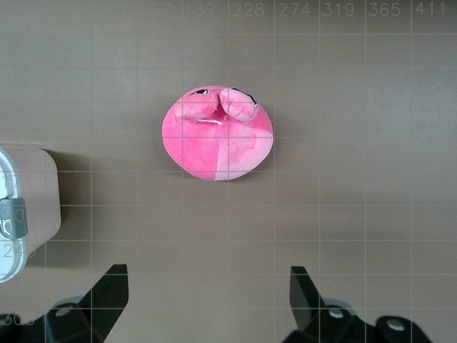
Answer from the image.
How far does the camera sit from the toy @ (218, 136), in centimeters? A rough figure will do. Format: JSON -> {"value_cm": 41}
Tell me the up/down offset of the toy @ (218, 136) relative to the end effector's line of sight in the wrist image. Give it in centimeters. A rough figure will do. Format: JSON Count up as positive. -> {"up_cm": 8}
